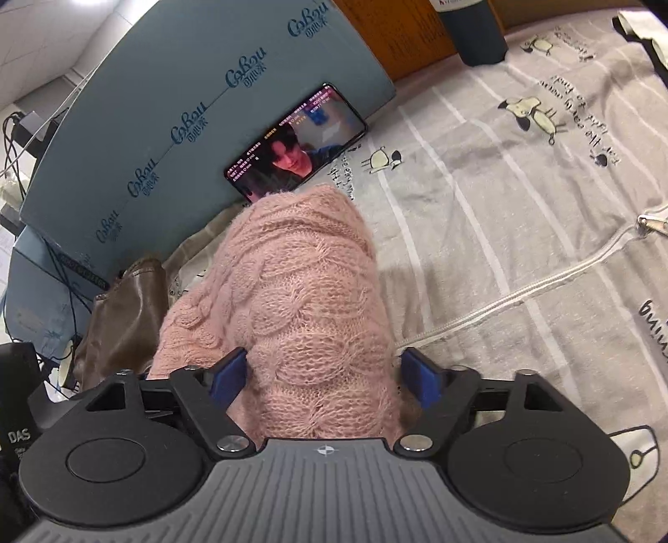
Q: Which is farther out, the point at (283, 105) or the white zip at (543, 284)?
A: The point at (283, 105)
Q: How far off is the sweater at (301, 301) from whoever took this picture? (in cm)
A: 11.5 centimeters
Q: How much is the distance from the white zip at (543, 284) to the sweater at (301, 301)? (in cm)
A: 11.6 centimeters
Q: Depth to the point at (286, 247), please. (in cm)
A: 12.9 centimeters
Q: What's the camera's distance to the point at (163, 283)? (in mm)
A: 314 millimeters
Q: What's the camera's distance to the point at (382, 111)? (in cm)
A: 32.8 centimeters
